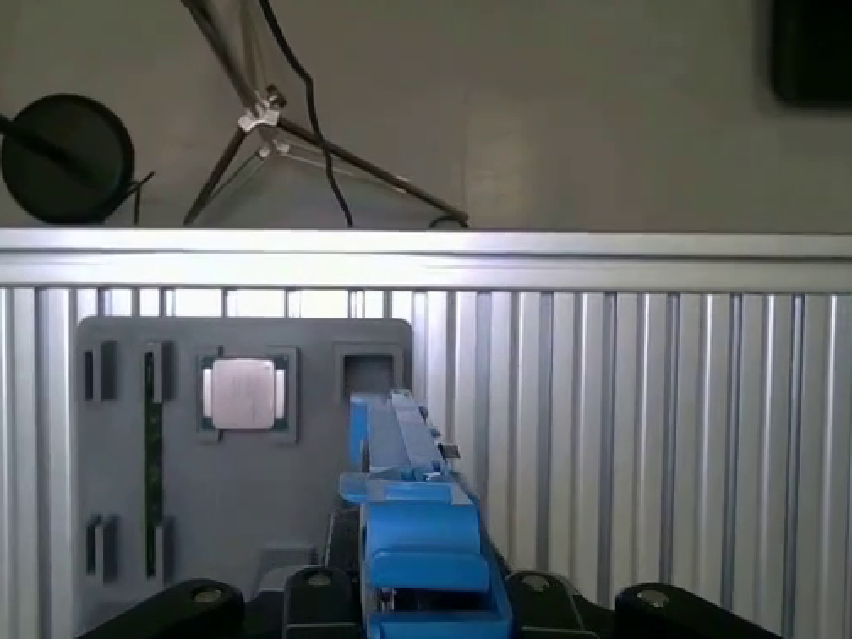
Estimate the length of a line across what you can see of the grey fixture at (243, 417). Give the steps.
True size ≈ 16.7 cm
Opposite edges: (243, 318), (243, 590)
Size in the image = 590 - 318 = 272 px
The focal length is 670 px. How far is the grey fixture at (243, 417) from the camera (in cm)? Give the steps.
Distance = focal length * true size / size in the image = 670 * 16.7 / 272 = 41.1 cm
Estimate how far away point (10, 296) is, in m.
0.418
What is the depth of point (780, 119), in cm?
123.9
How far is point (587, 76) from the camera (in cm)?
123.7
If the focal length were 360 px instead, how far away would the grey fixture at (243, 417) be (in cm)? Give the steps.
Distance = focal length * true size / size in the image = 360 * 16.7 / 272 = 22.1 cm
